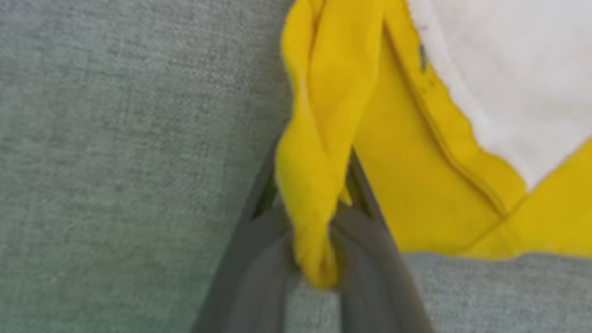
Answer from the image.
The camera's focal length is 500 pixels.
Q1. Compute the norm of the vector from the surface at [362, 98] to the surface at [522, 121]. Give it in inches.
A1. 1.6 inches

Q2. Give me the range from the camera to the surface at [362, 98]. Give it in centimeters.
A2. 9.2 centimeters

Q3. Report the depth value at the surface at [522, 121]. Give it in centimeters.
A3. 10.8 centimeters

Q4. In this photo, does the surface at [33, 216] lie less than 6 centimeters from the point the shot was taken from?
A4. No

